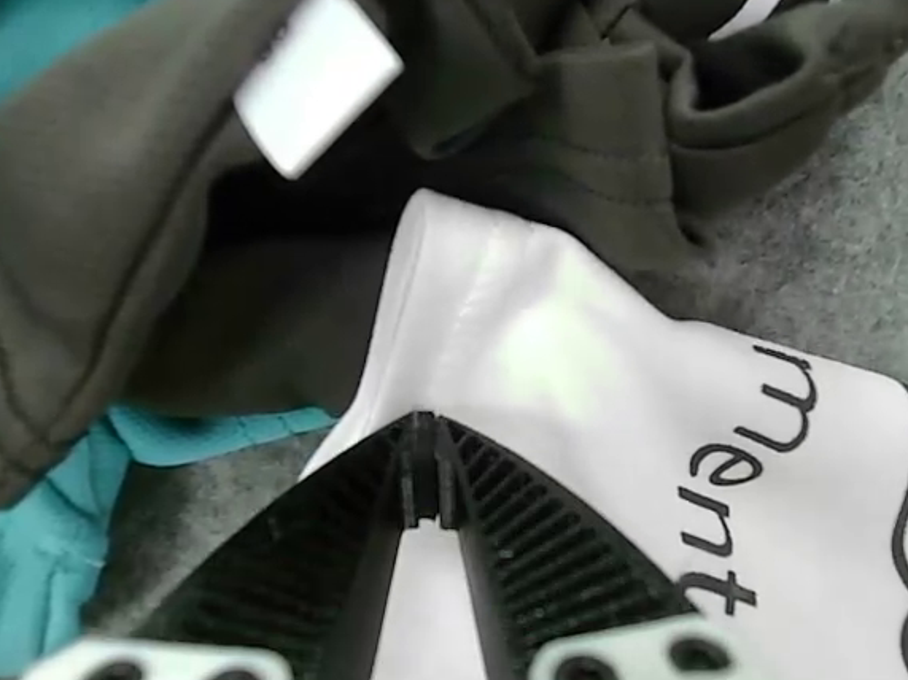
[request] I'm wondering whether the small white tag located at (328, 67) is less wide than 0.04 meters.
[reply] Yes
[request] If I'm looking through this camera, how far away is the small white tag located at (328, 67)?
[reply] 0.069 meters
